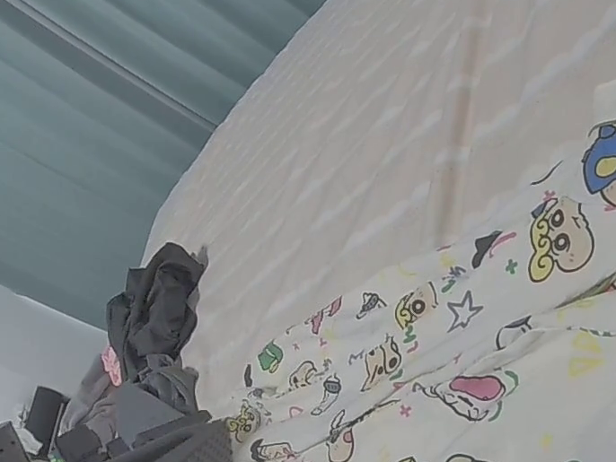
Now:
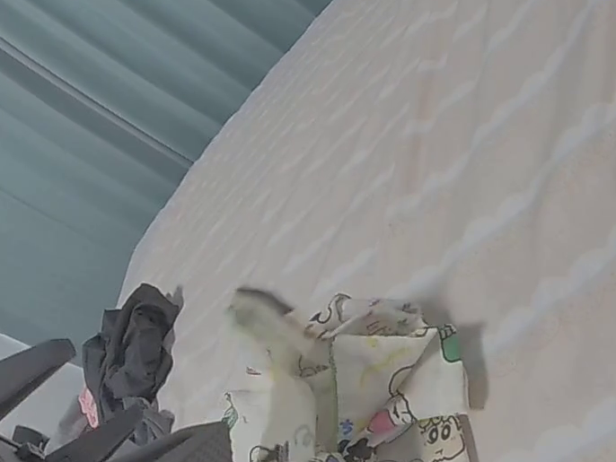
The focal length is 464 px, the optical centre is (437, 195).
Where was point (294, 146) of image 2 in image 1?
[323, 105]
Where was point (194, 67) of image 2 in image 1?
[218, 31]
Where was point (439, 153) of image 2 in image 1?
[477, 107]
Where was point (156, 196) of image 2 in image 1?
[180, 160]
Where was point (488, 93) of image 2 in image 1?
[528, 47]
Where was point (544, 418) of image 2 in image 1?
[589, 368]
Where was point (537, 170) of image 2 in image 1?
[581, 122]
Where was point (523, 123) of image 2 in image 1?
[565, 75]
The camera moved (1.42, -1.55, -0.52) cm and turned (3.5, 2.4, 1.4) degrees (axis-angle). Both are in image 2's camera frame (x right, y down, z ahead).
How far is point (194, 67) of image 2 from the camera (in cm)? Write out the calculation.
Match in image 1: (218, 31)
Lens distortion: too large to triangulate
Depth ≈ 153.1 cm
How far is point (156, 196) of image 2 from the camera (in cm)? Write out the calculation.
Match in image 1: (180, 160)
Lens distortion: too large to triangulate
Depth ≈ 175.3 cm
